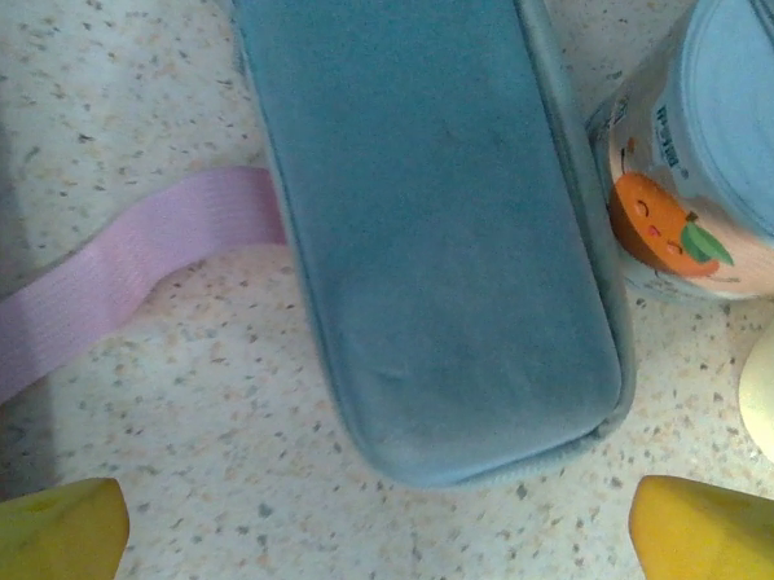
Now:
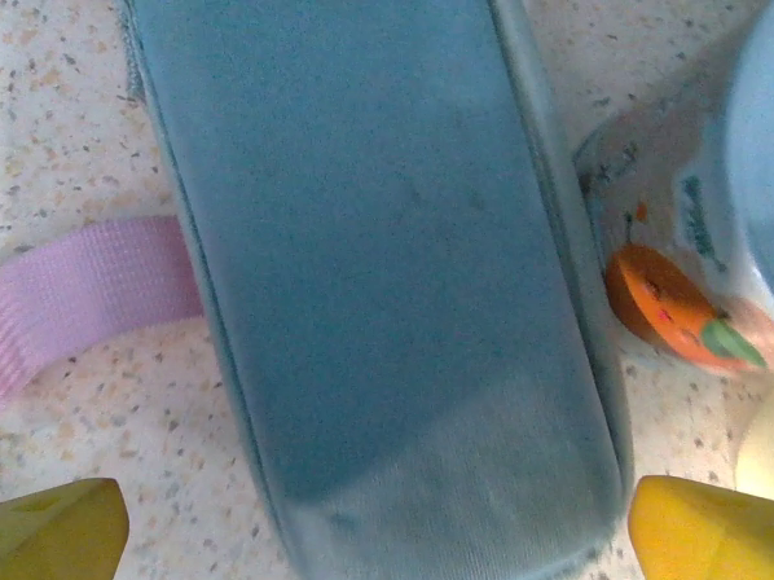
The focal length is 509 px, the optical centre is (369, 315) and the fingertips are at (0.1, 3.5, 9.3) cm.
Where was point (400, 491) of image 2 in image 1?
[434, 357]
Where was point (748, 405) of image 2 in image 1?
[750, 335]
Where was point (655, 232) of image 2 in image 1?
[640, 158]
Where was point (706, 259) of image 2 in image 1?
[675, 170]
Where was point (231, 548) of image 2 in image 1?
[297, 439]
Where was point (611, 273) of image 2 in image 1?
[612, 202]
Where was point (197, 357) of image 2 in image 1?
[274, 285]
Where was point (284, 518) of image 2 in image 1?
[343, 383]
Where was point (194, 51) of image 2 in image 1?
[286, 36]
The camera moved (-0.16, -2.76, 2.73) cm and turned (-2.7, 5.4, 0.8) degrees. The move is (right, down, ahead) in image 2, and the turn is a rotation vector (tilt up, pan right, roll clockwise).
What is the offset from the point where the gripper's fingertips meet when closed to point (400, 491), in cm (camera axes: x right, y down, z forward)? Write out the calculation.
Match in image 1: (434, 357)
Lens distortion: small
Without the rotation = (434, 357) rotated by (2.7, -5.4, -0.8) degrees = (386, 332)
Disparity in y = 332 - 491 = -159 px
Pixels from centre = 332 - 315 = 17 px
Depth = (focal length · move down - pixels from centre · move ahead) / disparity = (509 · (-2.76) - 17 · 2.73) / (-159) = (-1404.84 - 46.41) / (-159) = -1451.25 / (-159) = 9.1 cm
Right of the camera = (x - centre x) · depth / focal length = (400 - 369) · 9.1 / 509 = 0.6 cm
Down from the camera = (y - centre y) · depth / focal length = (491 - 315) · 9.1 / 509 = 3.1 cm
From the fingertips = (right, down, depth) - fingertips = (0.6, 3.1, 9.1) - (0.1, 3.5, 9.3) = (0.5, -0.4, -0.2) cm
If I closed now, would that point be between the fingertips? yes
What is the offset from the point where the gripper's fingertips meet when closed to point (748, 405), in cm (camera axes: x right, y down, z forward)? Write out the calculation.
Match in image 1: (750, 335)
Lens distortion: small
Without the rotation = (750, 335) rotated by (2.7, -5.4, -0.8) degrees = (680, 306)
Disparity in y = 306 - 405 = -99 px
Pixels from centre = 306 - 315 = -9 px
Depth = (focal length · move down - pixels from centre · move ahead) / disparity = (509 · (-2.76) - (-9) · 2.73) / (-99) = (-1404.84 - (-24.57)) / (-99) = -1380.27 / (-99) = 13.9 cm
Right of the camera ≈ 10.5 cm
Down from the camera ≈ 2.5 cm
From the fingertips = (right, down, depth) - fingertips = (10.5, 2.5, 13.9) - (0.1, 3.5, 9.3) = (10.4, -1.0, 4.6) cm
If I closed now, would that point be between the fingertips? no
